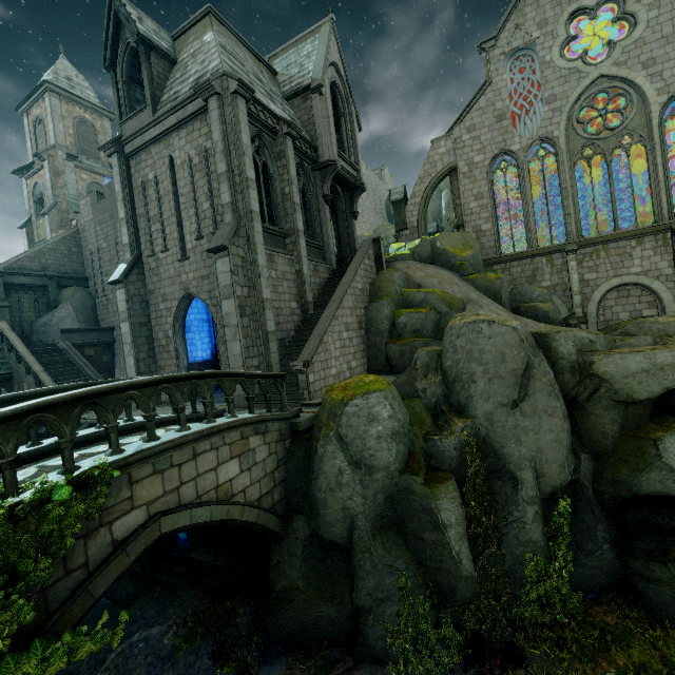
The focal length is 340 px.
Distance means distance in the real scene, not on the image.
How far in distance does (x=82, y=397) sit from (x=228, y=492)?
12.1 feet

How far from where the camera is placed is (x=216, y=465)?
24.2 feet

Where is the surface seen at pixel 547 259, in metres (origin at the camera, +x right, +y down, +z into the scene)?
(13.42, -4.95, 21.53)

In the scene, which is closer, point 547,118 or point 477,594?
point 477,594

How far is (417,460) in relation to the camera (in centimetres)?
926

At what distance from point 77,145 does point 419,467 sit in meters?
38.3

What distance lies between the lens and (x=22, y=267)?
71.8ft

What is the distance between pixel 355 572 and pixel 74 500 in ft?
21.7

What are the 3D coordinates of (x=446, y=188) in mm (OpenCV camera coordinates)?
(14029, -19180, 43375)

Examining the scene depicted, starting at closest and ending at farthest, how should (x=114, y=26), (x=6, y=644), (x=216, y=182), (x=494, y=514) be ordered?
1. (x=6, y=644)
2. (x=494, y=514)
3. (x=216, y=182)
4. (x=114, y=26)

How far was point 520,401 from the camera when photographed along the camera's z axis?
9.49m

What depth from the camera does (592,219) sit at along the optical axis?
1940 inches

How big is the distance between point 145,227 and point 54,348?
10393 millimetres

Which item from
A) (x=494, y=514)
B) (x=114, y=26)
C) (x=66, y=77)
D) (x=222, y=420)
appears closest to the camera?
(x=222, y=420)

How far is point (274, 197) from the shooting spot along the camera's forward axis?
15891 millimetres

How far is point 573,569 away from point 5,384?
25.2 m

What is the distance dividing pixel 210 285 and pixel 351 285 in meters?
6.25

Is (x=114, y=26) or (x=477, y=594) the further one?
(x=114, y=26)

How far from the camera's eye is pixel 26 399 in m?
7.18

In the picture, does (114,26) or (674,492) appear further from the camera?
(114,26)

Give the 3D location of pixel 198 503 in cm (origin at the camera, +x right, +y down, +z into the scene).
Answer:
(-277, 332, 674)

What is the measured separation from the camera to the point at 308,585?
28.3 ft

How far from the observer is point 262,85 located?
1688 centimetres
